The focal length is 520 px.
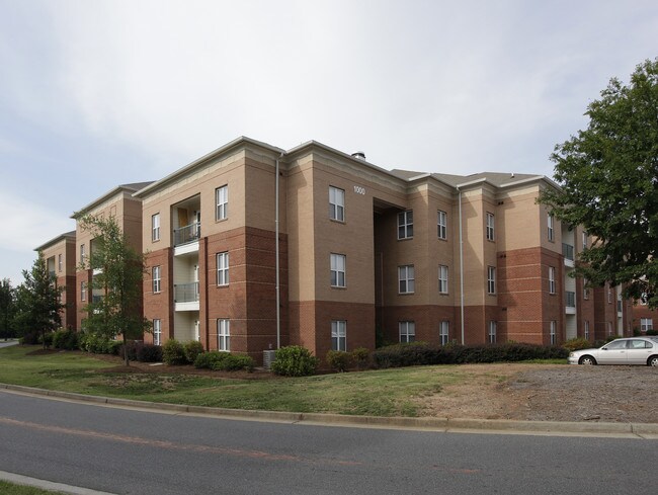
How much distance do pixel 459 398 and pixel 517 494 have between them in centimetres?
582

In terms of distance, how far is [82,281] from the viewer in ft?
136

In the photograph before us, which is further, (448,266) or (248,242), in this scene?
(448,266)

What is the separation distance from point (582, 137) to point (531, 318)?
13.1 m

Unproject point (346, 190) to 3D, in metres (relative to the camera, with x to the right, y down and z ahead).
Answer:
(0.89, -2.84, 25.92)

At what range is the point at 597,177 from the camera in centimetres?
1930

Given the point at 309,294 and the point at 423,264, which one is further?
the point at 423,264

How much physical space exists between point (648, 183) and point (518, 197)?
45.5 feet

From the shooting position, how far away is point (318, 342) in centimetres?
2355

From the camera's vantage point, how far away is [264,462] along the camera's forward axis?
747cm

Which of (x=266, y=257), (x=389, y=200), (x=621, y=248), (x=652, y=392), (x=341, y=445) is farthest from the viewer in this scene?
(x=389, y=200)

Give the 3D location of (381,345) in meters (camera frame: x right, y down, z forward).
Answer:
(2.82, 5.31, 28.02)

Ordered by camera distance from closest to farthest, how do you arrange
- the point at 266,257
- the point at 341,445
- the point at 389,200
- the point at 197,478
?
1. the point at 197,478
2. the point at 341,445
3. the point at 266,257
4. the point at 389,200

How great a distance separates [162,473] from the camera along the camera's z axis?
276 inches

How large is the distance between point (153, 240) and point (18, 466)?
24690 mm

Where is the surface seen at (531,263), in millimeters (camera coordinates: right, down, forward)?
(12009, 958, 30641)

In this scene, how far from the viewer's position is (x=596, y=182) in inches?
765

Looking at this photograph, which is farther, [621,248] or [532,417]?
[621,248]

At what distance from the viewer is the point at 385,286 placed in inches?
1204

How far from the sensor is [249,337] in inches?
902

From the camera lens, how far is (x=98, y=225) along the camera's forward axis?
23.6 meters

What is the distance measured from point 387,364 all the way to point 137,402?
11.5m

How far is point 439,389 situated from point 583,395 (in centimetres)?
317
